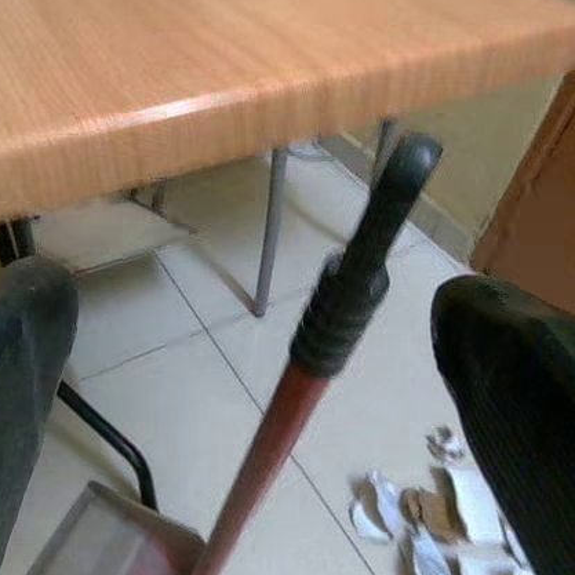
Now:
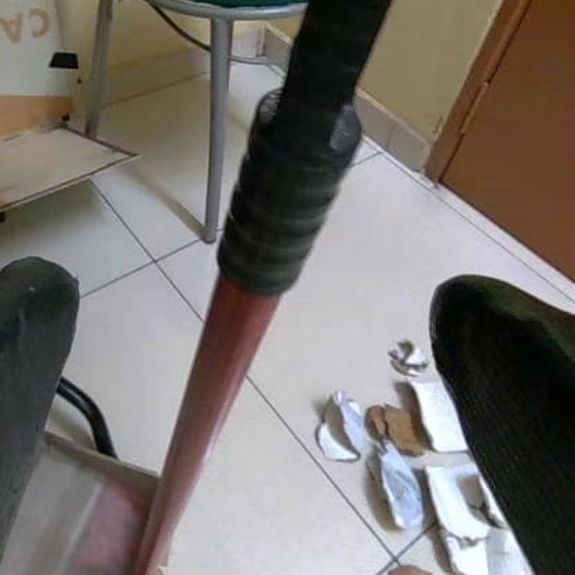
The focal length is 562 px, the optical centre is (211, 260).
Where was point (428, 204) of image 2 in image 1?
hidden
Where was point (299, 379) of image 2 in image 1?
[337, 455]
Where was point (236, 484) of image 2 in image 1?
[269, 552]
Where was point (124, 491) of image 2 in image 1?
[163, 546]
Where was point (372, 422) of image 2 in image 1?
[407, 504]
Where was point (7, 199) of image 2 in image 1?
[79, 265]
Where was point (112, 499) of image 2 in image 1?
[151, 554]
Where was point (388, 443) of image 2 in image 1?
[421, 527]
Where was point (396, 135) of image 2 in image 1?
[441, 226]
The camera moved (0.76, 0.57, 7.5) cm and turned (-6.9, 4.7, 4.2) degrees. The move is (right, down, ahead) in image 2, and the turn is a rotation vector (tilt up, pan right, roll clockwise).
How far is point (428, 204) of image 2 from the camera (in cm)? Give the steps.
Match in image 1: hidden, so can't triangulate
Estimated depth ~ 109.9 cm
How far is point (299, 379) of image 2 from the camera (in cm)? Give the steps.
Match in image 1: (337, 455)
Lens distortion: small
Corrected for the turn = (337, 455) rotated by (6.9, -4.7, -4.2) degrees = (297, 372)
Parallax in y = 372 - 379 = -7 px, too small to triangulate
Estimated depth ~ 84.6 cm
